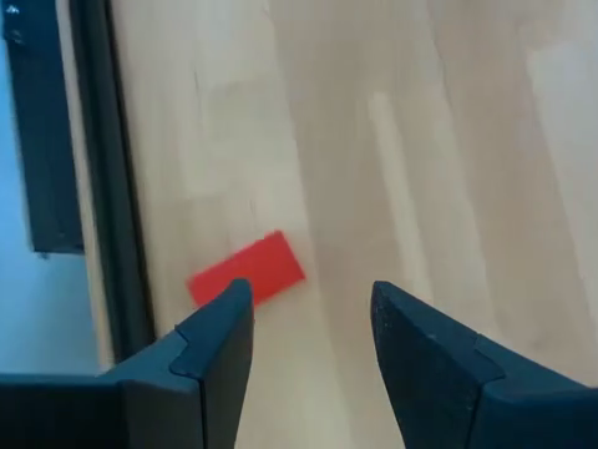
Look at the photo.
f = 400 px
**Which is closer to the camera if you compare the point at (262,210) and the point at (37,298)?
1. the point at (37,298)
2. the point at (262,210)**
2

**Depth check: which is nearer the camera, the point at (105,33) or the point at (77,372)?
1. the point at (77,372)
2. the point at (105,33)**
2

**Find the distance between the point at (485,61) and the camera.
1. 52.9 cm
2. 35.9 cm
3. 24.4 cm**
3

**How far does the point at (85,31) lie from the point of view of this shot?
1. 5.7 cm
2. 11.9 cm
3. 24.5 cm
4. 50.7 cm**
3

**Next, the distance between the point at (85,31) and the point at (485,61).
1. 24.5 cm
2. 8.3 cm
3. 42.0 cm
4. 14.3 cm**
1

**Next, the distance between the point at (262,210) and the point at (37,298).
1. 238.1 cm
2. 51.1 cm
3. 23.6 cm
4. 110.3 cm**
4

